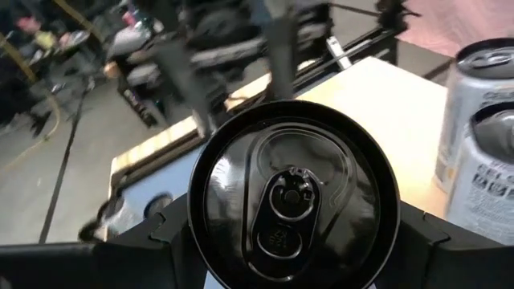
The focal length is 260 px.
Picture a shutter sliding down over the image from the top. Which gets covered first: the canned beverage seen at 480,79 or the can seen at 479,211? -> the canned beverage
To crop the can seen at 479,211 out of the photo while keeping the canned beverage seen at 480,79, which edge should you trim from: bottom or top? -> bottom
